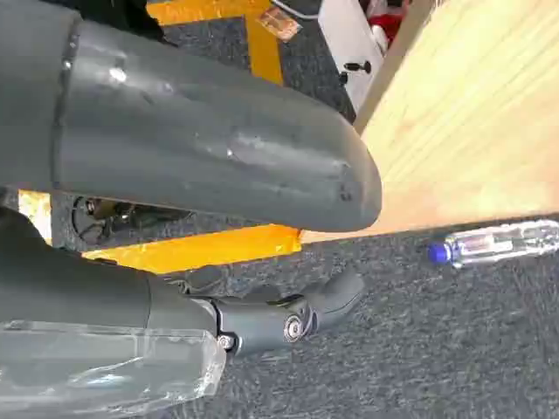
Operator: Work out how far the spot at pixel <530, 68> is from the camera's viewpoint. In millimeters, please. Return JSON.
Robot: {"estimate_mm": 212}
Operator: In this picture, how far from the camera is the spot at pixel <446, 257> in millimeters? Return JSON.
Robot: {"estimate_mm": 686}
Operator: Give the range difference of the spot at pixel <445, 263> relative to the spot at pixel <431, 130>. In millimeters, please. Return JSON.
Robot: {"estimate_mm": 442}
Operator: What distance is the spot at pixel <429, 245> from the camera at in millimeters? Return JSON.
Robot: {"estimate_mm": 725}
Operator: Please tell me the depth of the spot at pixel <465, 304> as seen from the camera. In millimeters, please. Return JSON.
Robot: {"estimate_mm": 701}
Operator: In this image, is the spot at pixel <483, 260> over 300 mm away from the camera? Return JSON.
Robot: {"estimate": true}
